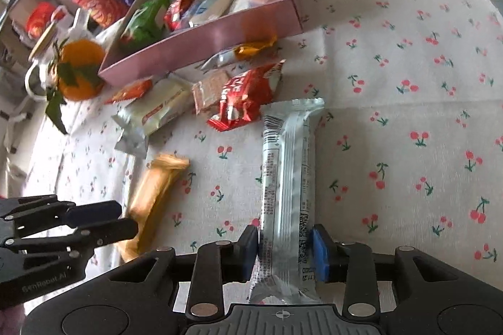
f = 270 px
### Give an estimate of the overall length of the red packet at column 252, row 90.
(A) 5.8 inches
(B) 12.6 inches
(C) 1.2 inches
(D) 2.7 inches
(D) 2.7 inches

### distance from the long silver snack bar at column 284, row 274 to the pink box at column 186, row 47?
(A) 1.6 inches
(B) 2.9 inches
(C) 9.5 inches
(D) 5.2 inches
(C) 9.5 inches

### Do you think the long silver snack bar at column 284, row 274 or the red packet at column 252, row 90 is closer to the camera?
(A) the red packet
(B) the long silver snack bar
(B) the long silver snack bar

